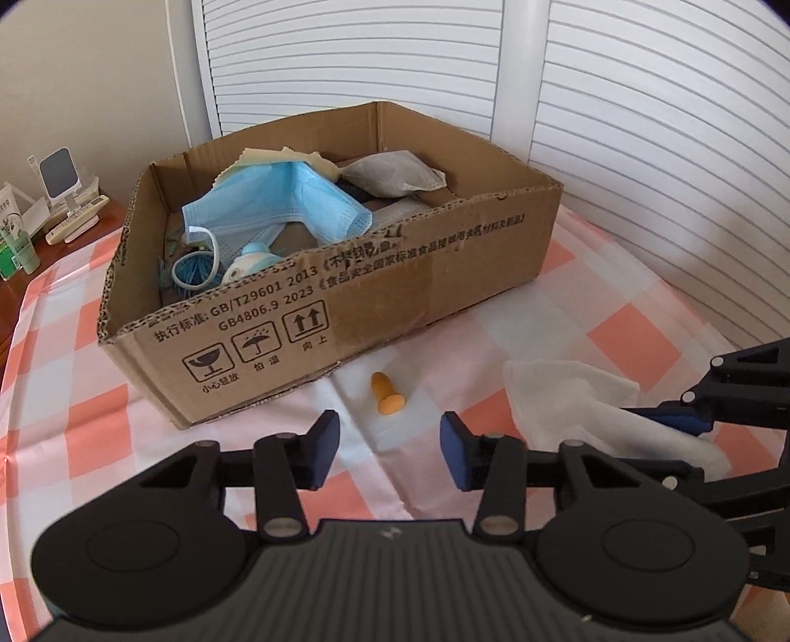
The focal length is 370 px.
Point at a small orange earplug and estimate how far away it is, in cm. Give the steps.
Position in the image: (390, 402)
Edge pixels: (381, 372), (393, 413)
Size in the image = √((393 - 381)² + (413 - 372)²) = 43 px
Real size ≈ 2.2 cm
Distance from the camera = focal length × real size / size in the image = 370 × 2.2 / 43 = 18.9 cm
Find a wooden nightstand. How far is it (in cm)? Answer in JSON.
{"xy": [111, 217], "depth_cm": 46.8}
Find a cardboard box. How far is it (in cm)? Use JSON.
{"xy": [210, 355], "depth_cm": 14.7}
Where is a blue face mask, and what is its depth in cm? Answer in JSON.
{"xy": [248, 208], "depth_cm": 21.6}
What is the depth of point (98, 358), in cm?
20.6
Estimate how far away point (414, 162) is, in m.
0.266
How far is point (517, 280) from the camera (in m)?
0.232
